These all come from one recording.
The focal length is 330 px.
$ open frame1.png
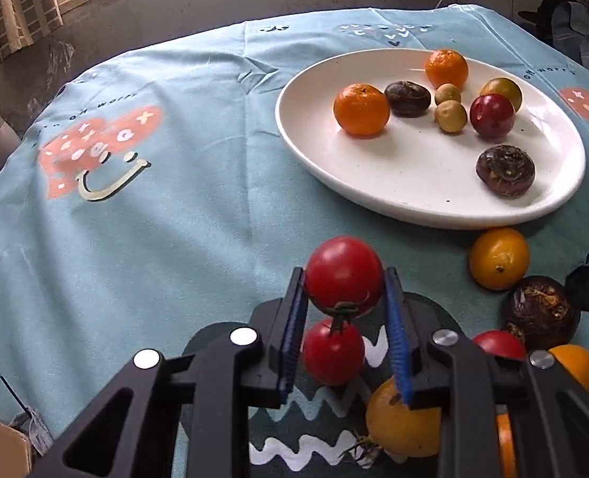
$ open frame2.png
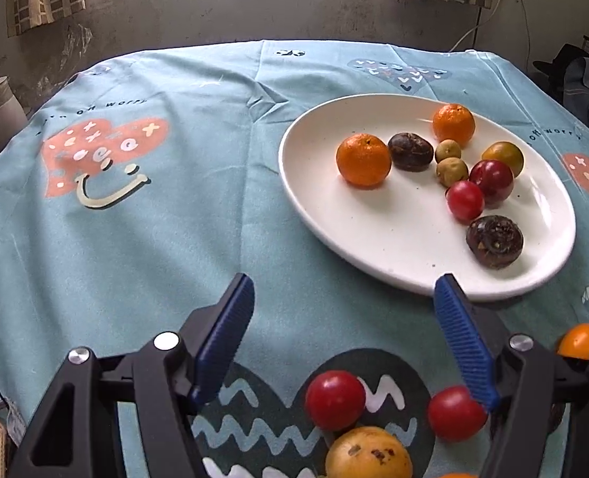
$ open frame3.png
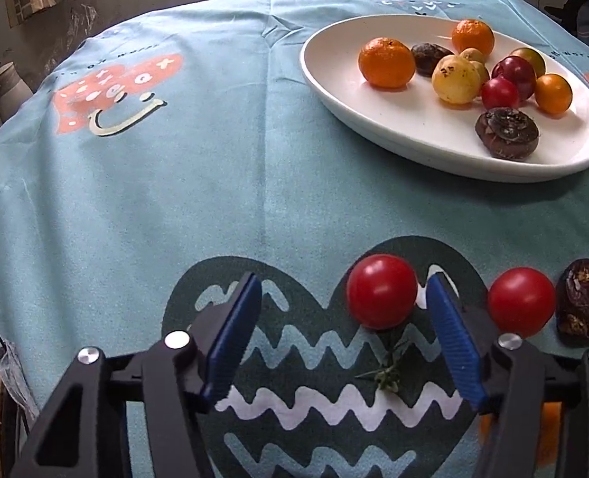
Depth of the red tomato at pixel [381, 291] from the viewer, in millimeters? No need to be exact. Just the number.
117
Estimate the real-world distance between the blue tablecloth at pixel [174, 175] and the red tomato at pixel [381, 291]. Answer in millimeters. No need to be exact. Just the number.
139
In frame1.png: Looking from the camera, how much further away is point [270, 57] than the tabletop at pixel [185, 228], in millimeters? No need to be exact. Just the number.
144
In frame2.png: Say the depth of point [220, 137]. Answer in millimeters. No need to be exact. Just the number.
296
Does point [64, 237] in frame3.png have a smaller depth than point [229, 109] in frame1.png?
yes
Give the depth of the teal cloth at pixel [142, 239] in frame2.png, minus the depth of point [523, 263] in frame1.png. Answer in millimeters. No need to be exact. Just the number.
80
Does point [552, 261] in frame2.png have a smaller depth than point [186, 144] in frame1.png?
yes
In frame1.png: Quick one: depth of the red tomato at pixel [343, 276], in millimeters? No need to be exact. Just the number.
105
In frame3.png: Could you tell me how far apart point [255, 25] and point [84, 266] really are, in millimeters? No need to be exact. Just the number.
318
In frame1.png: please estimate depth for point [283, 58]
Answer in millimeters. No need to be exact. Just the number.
346
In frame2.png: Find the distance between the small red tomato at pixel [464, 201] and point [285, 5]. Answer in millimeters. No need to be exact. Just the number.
927
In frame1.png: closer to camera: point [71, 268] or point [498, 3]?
point [71, 268]
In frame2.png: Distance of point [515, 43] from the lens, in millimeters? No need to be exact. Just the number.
854
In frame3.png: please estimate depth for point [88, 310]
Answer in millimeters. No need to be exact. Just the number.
137
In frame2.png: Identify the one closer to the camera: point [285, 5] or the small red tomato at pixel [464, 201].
small red tomato at pixel [464, 201]
